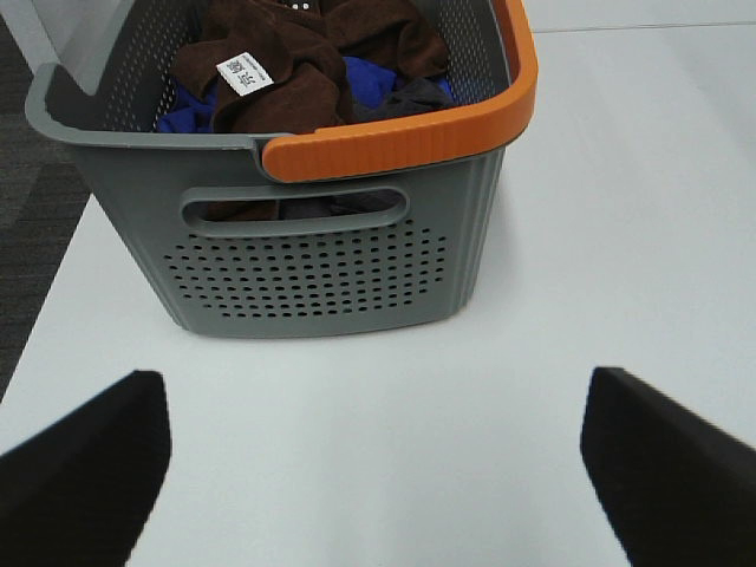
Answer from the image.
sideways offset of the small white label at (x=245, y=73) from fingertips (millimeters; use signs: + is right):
-88
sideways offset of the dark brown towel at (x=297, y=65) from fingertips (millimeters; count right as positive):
-54
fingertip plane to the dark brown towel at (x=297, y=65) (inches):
14
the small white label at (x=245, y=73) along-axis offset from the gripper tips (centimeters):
33
